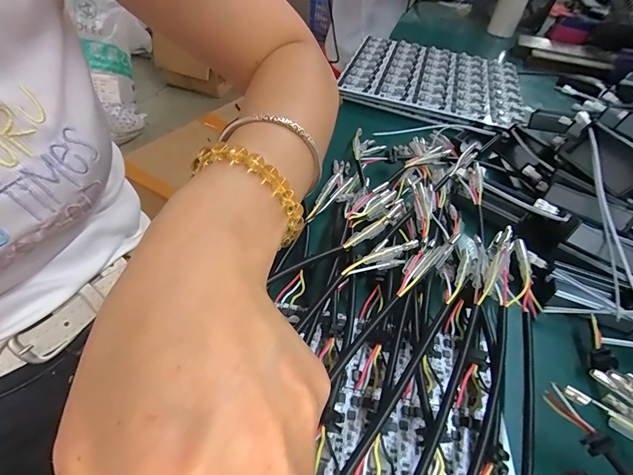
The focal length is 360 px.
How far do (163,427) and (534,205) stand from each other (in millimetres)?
257

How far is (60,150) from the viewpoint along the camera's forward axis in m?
0.21

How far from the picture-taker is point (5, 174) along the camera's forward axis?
0.19 meters

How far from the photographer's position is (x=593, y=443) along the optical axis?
15.0 centimetres

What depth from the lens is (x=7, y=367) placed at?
0.26 meters

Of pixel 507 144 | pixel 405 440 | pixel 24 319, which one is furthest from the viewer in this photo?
pixel 507 144

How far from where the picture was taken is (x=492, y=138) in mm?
357

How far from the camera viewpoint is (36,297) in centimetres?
25.4

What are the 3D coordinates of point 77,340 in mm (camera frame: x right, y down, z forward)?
(-187, 80, 278)

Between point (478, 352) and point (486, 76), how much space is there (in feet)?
1.34

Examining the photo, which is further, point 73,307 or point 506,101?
point 506,101

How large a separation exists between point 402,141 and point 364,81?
0.11m

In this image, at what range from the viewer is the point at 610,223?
0.728 feet

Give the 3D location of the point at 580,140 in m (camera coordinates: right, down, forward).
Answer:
(0.197, -0.072, 0.265)

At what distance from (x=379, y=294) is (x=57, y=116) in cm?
21.5

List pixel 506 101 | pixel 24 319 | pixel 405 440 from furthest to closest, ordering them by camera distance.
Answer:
pixel 506 101 > pixel 24 319 > pixel 405 440

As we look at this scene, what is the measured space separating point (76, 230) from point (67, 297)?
6.2cm

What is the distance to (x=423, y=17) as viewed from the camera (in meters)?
0.73

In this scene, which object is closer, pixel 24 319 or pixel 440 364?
pixel 440 364

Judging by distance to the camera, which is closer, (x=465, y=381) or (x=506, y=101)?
(x=465, y=381)

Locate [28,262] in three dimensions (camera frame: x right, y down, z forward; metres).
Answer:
(-0.188, 0.017, 0.232)

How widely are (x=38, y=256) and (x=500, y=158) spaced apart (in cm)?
37.9

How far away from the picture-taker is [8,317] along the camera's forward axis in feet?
0.81
